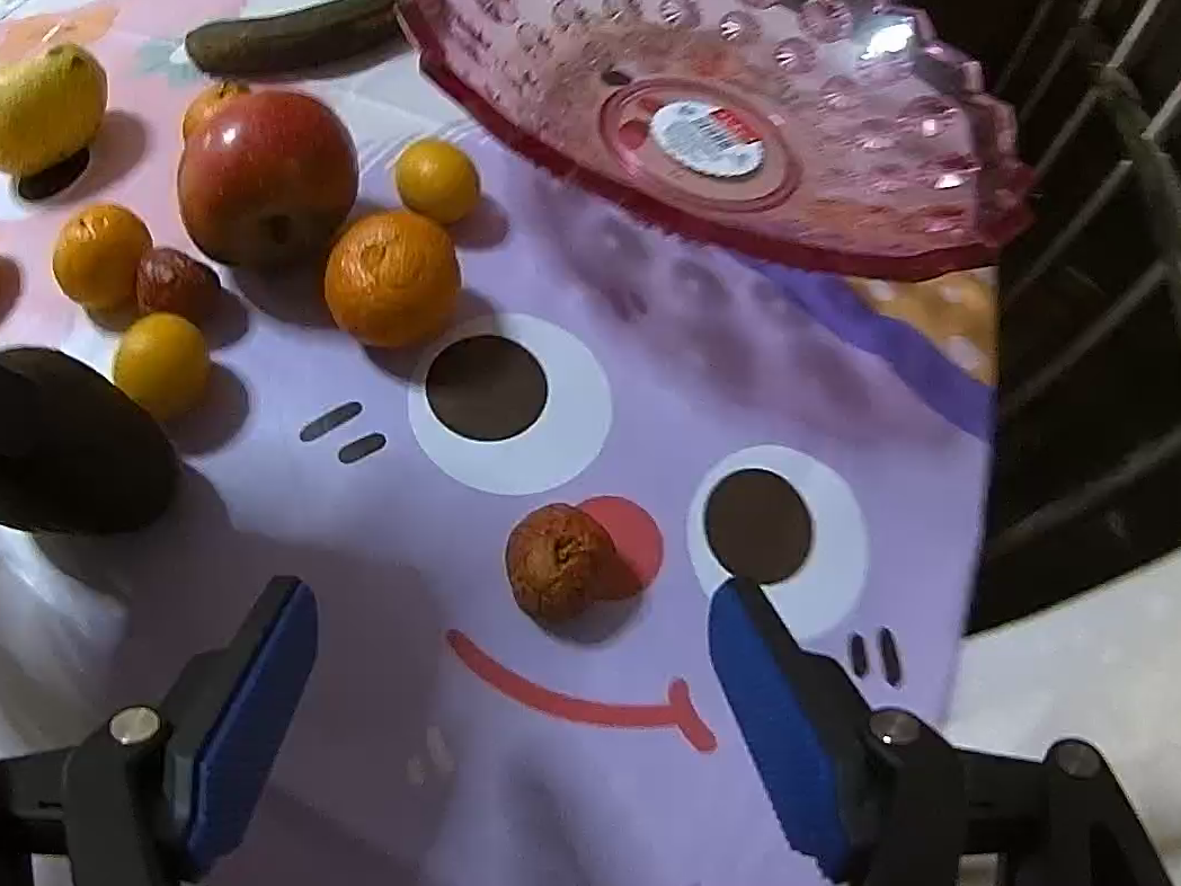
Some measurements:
Q: To push the red apple toward the small wrinkled brown fruit near column 562, row 561, should I put my hand on the right or left side of the red apple, as seen from the camera?
A: left
Q: Would pulling the red apple to the right bring it closer to the centre of the photo?
A: yes
Q: If y counts upward from the bottom of the image, does min(y of the small wrinkled brown fruit near column 562, row 561, y of the red apple) equal the y of the small wrinkled brown fruit near column 562, row 561?
A: yes
Q: If y coordinates were measured upward from the bottom edge of the photo, which of the small wrinkled brown fruit near column 562, row 561 or the red apple would have the smaller y?
A: the small wrinkled brown fruit
Q: Which would use up less space in a suitcase: the red apple or the small wrinkled brown fruit near column 562, row 561?
A: the small wrinkled brown fruit
Q: Should the robot plan a narrower path for the small wrinkled brown fruit near column 562, row 561 than for the red apple?
A: yes
